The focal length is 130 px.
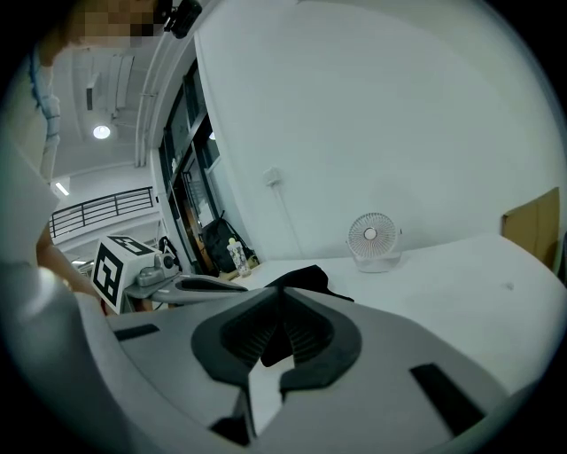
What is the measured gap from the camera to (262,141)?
729 millimetres

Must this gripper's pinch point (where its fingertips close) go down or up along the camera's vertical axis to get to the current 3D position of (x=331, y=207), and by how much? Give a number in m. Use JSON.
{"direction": "up", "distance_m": 0.130}

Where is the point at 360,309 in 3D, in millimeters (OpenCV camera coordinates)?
(48, 53, 67)

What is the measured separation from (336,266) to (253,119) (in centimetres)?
95.2

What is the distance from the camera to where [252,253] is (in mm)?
1037

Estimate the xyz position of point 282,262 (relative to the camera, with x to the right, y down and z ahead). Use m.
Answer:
(0.002, 0.246, 0.826)

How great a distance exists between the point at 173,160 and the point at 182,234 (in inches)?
83.36

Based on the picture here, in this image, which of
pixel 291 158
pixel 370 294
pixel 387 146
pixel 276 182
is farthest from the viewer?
pixel 276 182

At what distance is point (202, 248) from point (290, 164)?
285.1cm

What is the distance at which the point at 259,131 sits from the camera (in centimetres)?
72.3

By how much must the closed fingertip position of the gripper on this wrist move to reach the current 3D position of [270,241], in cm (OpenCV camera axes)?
(-7.0, 7.3, 79.5)

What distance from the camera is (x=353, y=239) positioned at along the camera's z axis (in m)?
0.39

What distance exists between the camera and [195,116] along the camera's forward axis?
67.32 inches

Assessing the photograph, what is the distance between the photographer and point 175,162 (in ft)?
7.32

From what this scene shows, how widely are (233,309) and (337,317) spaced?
62 millimetres

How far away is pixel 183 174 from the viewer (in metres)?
2.20

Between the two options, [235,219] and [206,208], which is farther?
[206,208]

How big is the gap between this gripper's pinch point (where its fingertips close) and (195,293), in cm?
9.1

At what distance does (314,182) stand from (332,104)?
0.39 meters

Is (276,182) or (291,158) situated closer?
(291,158)

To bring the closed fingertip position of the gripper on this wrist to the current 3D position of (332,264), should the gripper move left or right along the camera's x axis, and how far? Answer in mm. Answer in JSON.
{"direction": "right", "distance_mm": 224}

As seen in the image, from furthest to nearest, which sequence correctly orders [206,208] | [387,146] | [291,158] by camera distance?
[206,208] → [291,158] → [387,146]

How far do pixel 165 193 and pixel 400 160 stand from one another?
5014 mm

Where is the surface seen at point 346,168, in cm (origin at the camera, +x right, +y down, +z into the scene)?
(28.5, -24.2, 52.8)

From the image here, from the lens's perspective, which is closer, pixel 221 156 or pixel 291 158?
pixel 291 158

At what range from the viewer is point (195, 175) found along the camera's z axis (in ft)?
6.81

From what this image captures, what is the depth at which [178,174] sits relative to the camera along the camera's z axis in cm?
234.1
